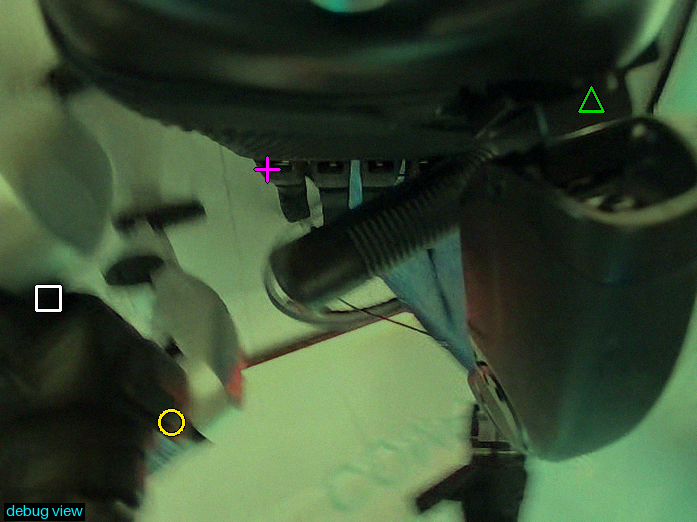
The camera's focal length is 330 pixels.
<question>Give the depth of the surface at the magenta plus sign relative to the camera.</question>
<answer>~0.107 meters</answer>
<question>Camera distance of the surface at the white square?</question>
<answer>~0.210 meters</answer>
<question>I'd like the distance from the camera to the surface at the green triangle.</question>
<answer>~0.051 meters</answer>
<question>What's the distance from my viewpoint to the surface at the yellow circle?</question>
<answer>~0.243 meters</answer>
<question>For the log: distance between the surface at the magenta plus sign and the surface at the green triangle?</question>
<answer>~0.088 meters</answer>
